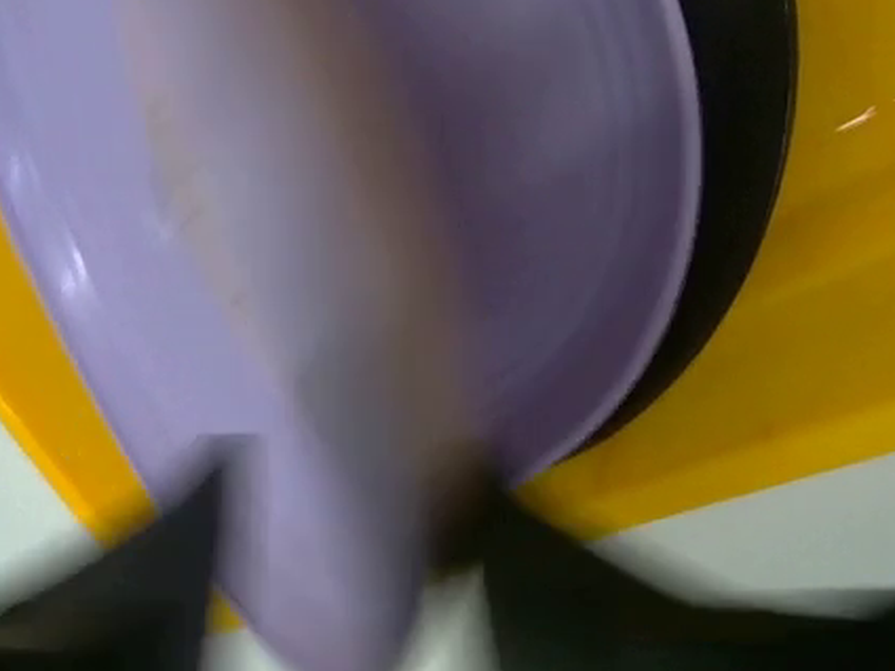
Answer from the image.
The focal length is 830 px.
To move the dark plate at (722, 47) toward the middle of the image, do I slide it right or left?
left
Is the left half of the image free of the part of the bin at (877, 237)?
yes
